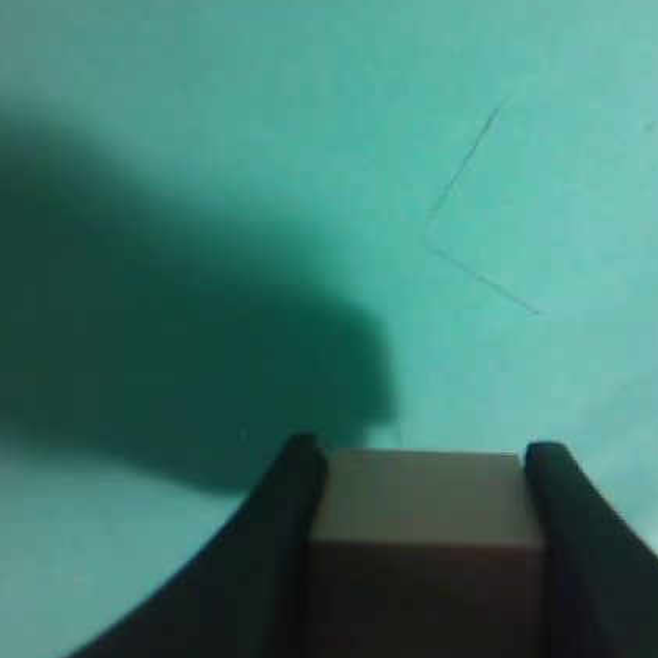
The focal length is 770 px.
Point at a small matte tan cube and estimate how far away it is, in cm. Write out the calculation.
Position in the image: (427, 541)
Edge pixels: (310, 561), (544, 561)
Size in pixels = 544 - 310 = 234 px
True size ≈ 2.7 cm
Distance = focal length * true size / size in pixels = 770 * 2.7 / 234 = 8.9 cm
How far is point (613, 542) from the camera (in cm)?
8.7
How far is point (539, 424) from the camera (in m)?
0.155
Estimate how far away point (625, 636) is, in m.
0.070
